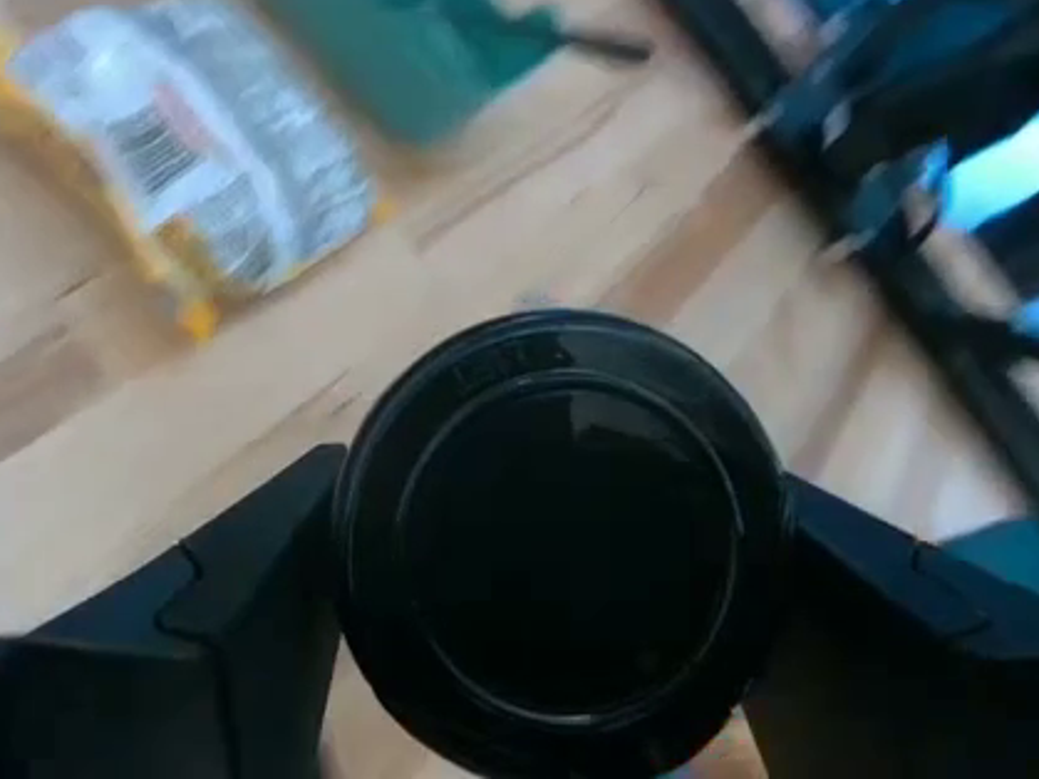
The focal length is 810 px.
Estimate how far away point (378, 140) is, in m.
0.39
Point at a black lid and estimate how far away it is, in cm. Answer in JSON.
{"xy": [564, 529], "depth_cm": 7.9}
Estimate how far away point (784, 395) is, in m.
0.48
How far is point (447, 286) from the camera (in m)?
0.38
